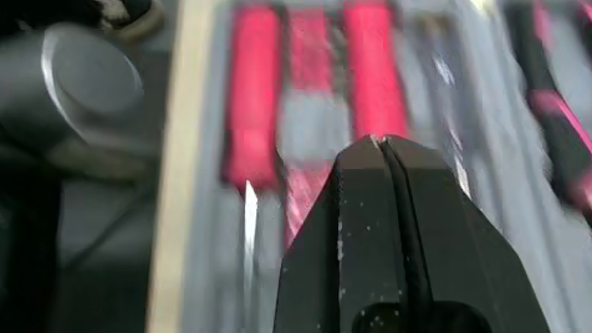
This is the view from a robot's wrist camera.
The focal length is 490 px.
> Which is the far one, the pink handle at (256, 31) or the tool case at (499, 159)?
pink handle
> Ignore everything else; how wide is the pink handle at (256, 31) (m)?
0.020
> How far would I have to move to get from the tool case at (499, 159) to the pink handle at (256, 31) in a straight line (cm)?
11.7
